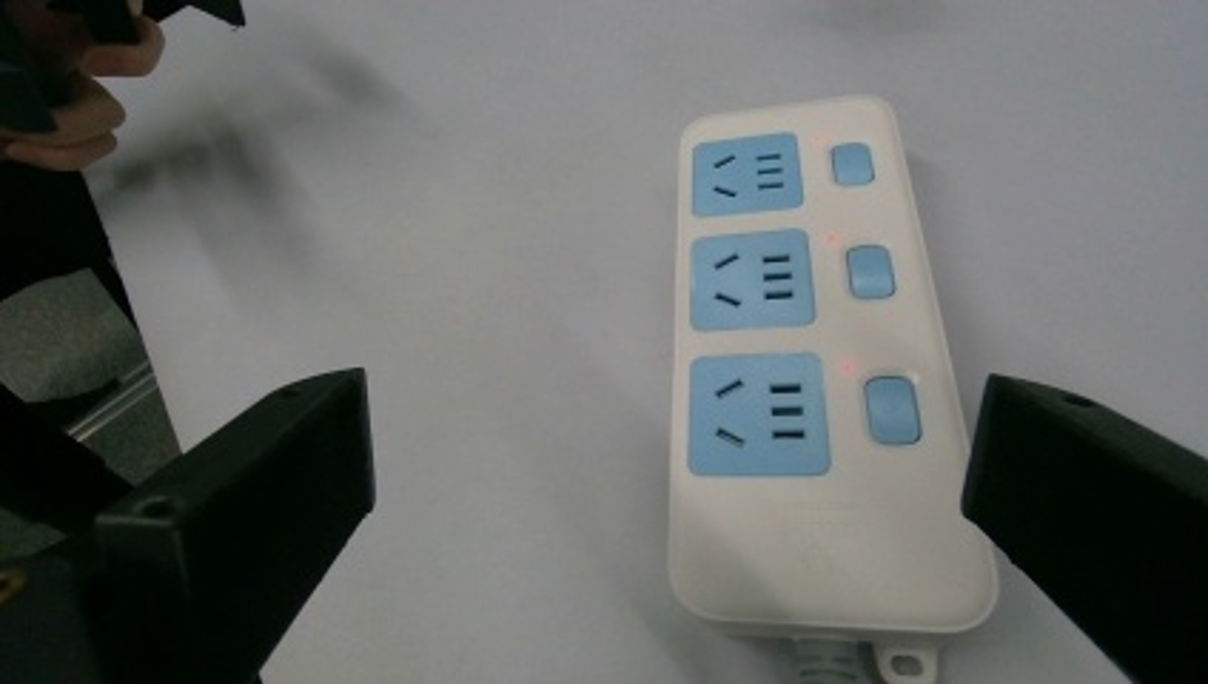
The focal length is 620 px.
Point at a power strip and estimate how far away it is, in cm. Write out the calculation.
Location: (827, 548)
Edge pixels: (673, 390), (955, 390)
Apparent size = 955 - 673 = 282 px
Real size ~ 6.9 cm
Distance from the camera = focal length * real size / apparent size = 620 * 6.9 / 282 = 15.2 cm
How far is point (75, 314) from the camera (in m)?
1.48
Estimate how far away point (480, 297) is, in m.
0.24
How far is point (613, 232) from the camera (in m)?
0.24
